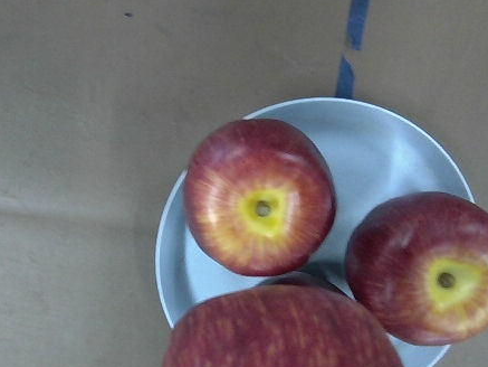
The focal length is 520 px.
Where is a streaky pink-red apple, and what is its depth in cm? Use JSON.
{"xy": [258, 186], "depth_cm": 23.2}
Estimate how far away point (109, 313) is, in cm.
31.9
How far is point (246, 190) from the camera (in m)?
0.232
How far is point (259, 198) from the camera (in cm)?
23.3
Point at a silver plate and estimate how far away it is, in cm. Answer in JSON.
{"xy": [380, 156], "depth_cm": 29.3}
